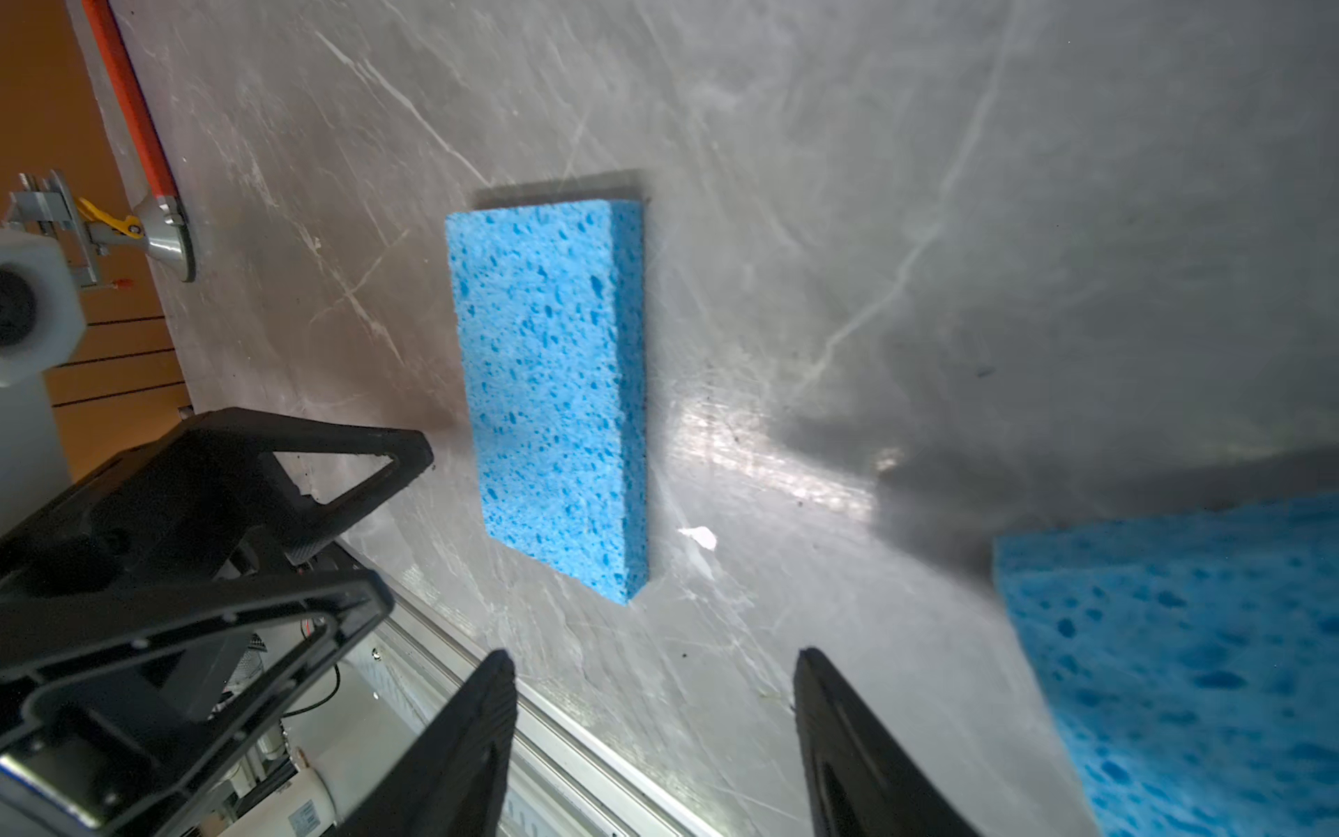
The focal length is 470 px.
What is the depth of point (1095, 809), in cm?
9.3
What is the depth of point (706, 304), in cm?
13.2
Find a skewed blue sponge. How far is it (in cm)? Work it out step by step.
Location: (546, 266)
Opposite edges: (543, 206), (550, 566)
Apparent size = √((550 - 543)² + (566 - 206)²) = 360 px
True size ≈ 12.1 cm
Distance from the camera = focal length · true size / apparent size = 470 · 12.1 / 360 = 15.8 cm
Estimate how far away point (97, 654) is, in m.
0.11
